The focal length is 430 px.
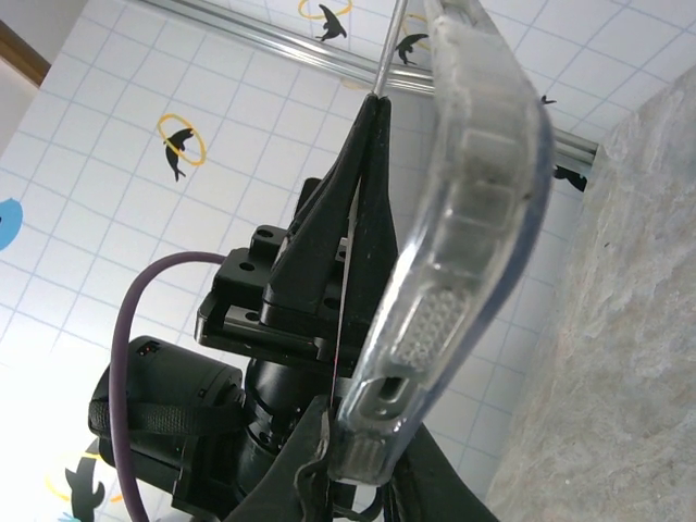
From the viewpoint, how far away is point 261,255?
196 millimetres

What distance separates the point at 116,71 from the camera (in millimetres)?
758

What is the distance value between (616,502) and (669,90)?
488 millimetres

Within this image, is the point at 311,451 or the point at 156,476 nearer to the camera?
the point at 311,451

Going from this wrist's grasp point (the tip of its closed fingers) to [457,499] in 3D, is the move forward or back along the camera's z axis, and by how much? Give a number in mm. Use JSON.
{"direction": "back", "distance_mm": 40}

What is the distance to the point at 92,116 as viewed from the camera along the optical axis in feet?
2.44

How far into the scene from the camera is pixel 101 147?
736 millimetres

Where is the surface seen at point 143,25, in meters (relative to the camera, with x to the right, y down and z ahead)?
(-0.383, -0.433, 0.772)

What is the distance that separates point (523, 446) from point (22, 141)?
36.75 inches

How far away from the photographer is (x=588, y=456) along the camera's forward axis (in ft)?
1.36

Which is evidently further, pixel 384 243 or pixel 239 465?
pixel 239 465

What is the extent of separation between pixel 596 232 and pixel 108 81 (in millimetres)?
840

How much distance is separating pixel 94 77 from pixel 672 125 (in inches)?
35.21

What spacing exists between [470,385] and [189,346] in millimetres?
457

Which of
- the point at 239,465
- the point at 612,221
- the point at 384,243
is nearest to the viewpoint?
the point at 384,243

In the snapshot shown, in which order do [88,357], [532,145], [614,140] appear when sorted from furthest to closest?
[88,357]
[614,140]
[532,145]

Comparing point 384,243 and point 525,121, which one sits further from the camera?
point 384,243

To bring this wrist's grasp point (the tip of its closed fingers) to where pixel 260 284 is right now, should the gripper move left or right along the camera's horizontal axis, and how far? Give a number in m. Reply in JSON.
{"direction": "left", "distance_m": 0.040}

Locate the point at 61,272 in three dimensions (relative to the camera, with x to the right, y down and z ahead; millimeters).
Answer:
(-485, 18, 702)

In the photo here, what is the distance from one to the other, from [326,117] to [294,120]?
0.190 feet

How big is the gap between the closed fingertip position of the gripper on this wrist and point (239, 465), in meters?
0.14

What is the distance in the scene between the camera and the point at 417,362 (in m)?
0.05

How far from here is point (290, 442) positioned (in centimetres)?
7.1

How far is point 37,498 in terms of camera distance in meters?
0.65

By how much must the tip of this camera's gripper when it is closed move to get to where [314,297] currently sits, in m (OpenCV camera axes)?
(-0.015, -0.022, 0.058)

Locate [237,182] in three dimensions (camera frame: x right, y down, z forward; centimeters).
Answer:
(-19.7, -13.7, 73.3)

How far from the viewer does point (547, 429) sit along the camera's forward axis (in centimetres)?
50.5
